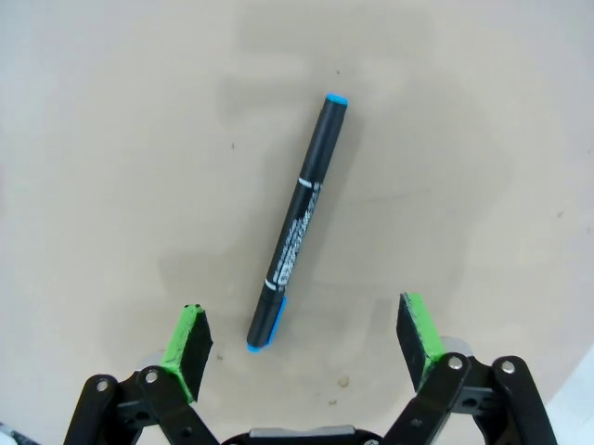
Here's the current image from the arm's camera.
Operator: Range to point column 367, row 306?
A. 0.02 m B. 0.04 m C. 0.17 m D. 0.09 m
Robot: C
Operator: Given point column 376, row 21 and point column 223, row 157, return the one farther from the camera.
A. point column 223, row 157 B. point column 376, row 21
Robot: A
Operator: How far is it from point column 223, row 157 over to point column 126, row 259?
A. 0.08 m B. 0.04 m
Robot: A
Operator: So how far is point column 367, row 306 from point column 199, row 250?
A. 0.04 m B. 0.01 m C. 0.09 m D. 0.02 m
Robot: C
